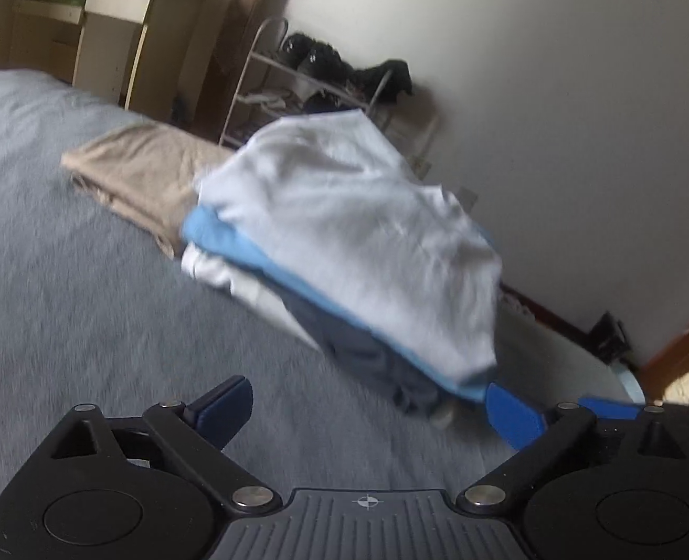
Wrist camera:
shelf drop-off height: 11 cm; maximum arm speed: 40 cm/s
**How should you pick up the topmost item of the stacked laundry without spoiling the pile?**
Pinch only the top layer gently near an edge and lift it slowly straight up so the layers beneath stay in place.

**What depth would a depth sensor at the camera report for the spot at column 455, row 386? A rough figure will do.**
It's roughly 292 mm from the lens.

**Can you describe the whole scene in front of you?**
You are looking across a grey-blue bedspread with a stack of folded white, light blue and dark fabric on it, next to a separate folded beige piece. Behind it, a metal rack holding dark shoes stands against a plain pale wall, and some wooden furniture is at the upper left. Your black gripper with blue pads is along the bottom of the view.

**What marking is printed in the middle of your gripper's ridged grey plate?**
A quartered circle with crosshairs

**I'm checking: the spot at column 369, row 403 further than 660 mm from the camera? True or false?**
false

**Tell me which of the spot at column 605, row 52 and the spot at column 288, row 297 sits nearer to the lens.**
The spot at column 288, row 297, by the look of it.

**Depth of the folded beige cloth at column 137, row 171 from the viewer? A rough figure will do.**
About 399 mm.

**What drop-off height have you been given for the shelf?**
The shelf drop-off height is 11 cm.

